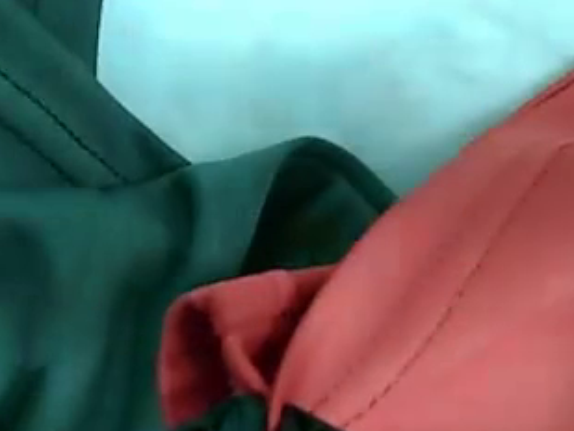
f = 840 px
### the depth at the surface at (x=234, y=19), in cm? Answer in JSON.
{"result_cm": 16.7}

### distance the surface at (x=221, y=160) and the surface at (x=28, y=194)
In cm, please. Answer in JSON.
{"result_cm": 3.8}

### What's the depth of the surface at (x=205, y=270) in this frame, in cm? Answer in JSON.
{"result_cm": 15.3}

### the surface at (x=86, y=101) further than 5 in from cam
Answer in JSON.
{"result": true}

